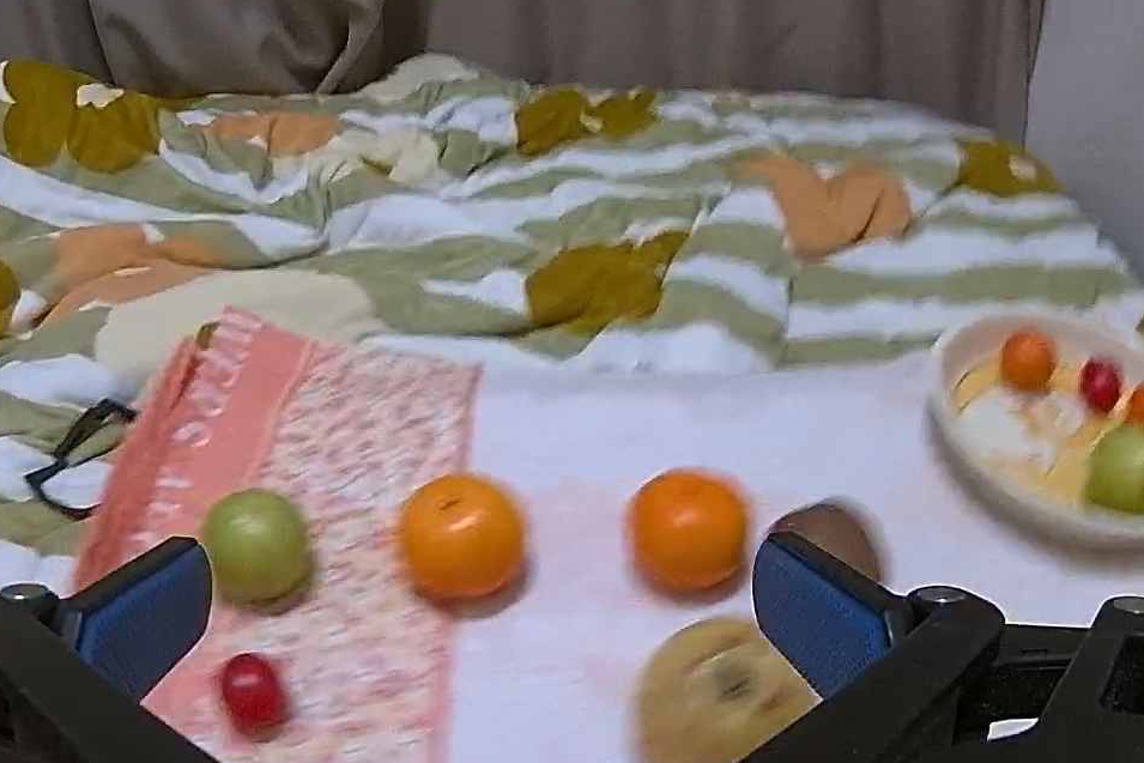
Question: In the image, to move the small round cherry tomato @ (252, 689) to the large orange @ (458, 526), is the direction down or up?
Answer: Up

Question: which way does the large orange @ (458, 526) need to move to get to the small round cherry tomato @ (252, 689)? left or right?
Answer: Left

Question: vertically in the picture, does the small round cherry tomato @ (252, 689) go down or up to reach the round green apple @ (252, 532)?
Answer: Up

Question: The large orange @ (458, 526) narrower than 9 cm? Write 1 for yes and 0 for no.
Answer: 1

Question: The large orange @ (458, 526): which way does the round green apple @ (252, 532) have to move to get there, right or left?
Answer: Right

